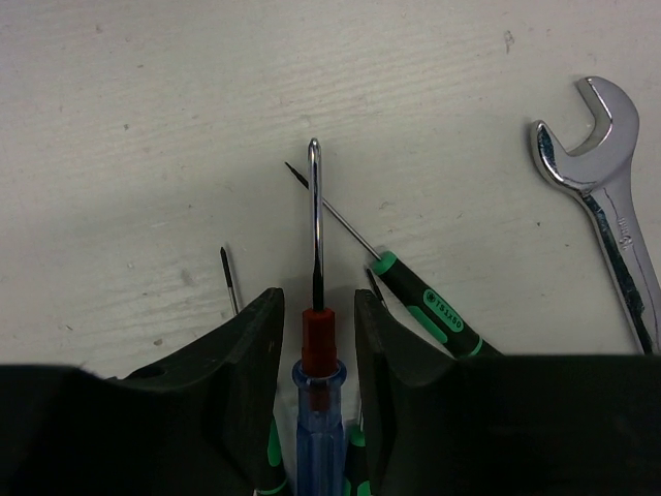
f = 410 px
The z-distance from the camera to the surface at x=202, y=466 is 6.4 centimeters.
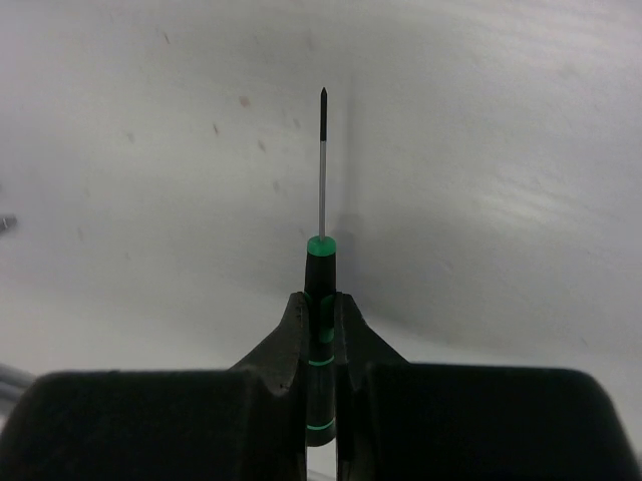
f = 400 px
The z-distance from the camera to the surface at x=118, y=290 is 19.5 centimeters.
